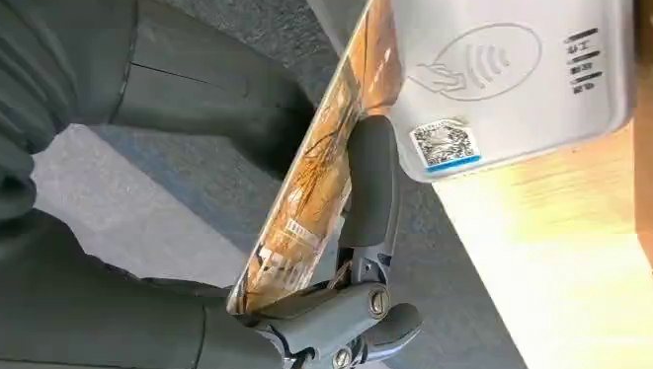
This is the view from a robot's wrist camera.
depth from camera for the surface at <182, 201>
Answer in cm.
Roughly 151 centimeters from the viewpoint.
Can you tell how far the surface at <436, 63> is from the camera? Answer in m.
Around 0.14 meters.
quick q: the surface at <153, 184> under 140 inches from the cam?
Yep.
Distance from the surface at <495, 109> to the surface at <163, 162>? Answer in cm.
The distance is about 133 centimeters.
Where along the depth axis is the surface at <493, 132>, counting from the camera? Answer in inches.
6 inches.
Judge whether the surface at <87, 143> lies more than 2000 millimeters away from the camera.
Nope.
